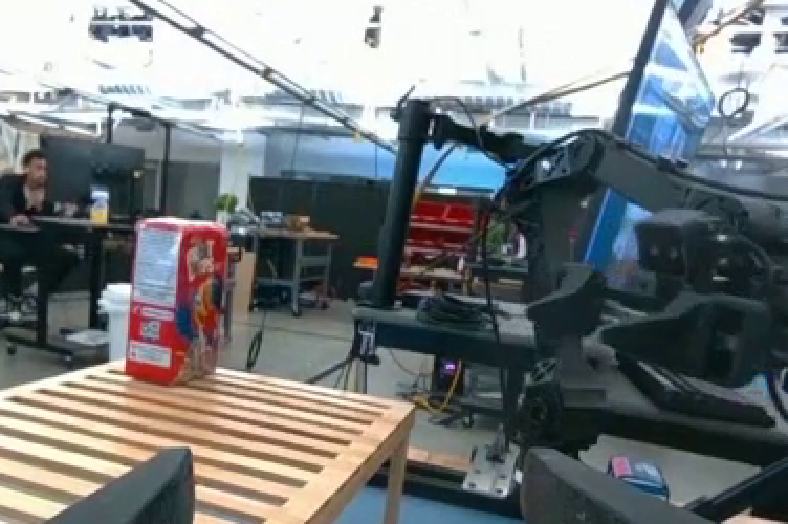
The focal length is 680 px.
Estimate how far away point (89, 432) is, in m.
0.398
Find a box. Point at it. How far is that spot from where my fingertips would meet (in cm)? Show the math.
Where the fingertips would meet: pixel (362, 477), depth ≈ 11.0 cm
Box: pixel (179, 275), depth ≈ 49.5 cm
Forward = object depth - fingertip depth = 49.5 - 11.0 = 38.5 cm
Right of the fingertips ≈ -9.8 cm
Down from the fingertips ≈ -8.0 cm
Distance = √(forward² + right² + down²) = √(38.5² + (-9.8)² + (-8.0)²) = 40.5 cm
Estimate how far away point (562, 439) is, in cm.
72.6
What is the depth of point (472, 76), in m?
4.822
